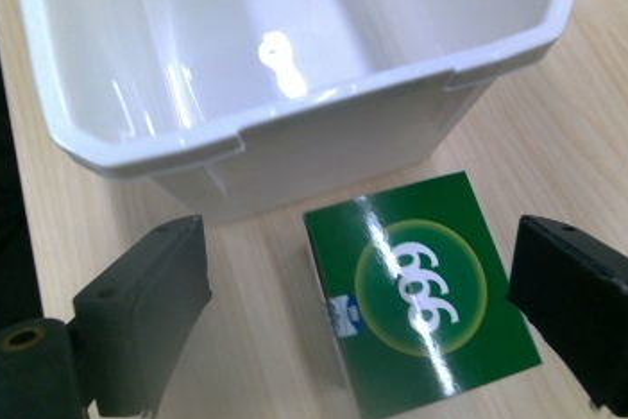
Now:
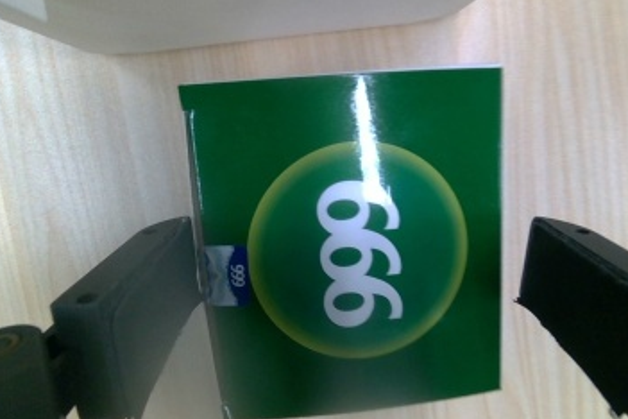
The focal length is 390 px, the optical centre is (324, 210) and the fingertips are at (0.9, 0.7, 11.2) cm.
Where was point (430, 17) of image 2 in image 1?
[414, 160]
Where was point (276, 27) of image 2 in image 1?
[325, 185]
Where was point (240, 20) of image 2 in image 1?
[309, 183]
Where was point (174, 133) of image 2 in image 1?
[265, 268]
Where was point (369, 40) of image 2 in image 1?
[381, 182]
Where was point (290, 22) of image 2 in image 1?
[335, 179]
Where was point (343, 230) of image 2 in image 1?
[408, 272]
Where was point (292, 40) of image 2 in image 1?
[332, 192]
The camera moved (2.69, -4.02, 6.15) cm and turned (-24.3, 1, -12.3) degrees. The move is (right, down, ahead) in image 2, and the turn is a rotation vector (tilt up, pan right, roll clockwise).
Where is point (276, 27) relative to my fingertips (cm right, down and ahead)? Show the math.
Same point in image 1: (325, 185)
Lens distortion: small
Corrected for the turn = (325, 185) rotated by (24.3, -1, 12.3) degrees = (343, 5)
Parallax in x = 343 - 276 = 67 px
Pixels from centre = 343 - 324 = 19 px
Depth = (focal length · move right - pixels from centre · move ahead) / parallax = (390 · 2.69 - 19 · 6.15) / 67 = (1049.1 - 116.85) / 67 = 932.25 / 67 = 13.9 cm
Right of the camera = (x - centre x) · depth / focal length = (276 - 324) · 13.9 / 390 = -1.7 cm
Down from the camera = (y - centre y) · depth / focal length = (27 - 210) · 13.9 / 390 = -6.5 cm
Offset = (right, down, depth) - fingertips = (-1.7, -6.5, 13.9) - (0.9, 0.7, 11.2) = (-2.6, -7.2, 2.7) cm
Between the fingers? no
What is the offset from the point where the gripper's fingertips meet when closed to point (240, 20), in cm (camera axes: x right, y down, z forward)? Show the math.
Same point in image 1: (309, 183)
Lens distortion: small
Corrected for the turn = (309, 183) rotated by (24.3, -1, 12.3) degrees = (326, -2)
Parallax in x = 326 - 240 = 86 px
Pixels from centre = 326 - 324 = 2 px
Depth = (focal length · move right - pixels from centre · move ahead) / parallax = (390 · 2.69 - 2 · 6.15) / 86 = (1049.1 - 12.3) / 86 = 1036.8 / 86 = 12.1 cm
Right of the camera = (x - centre x) · depth / focal length = (240 - 324) · 12.1 / 390 = -2.6 cm
Down from the camera = (y - centre y) · depth / focal length = (20 - 210) · 12.1 / 390 = -5.9 cm
Offset = (right, down, depth) - fingertips = (-2.6, -5.9, 12.1) - (0.9, 0.7, 11.2) = (-3.5, -6.6, 0.9) cm
Between the fingers? no
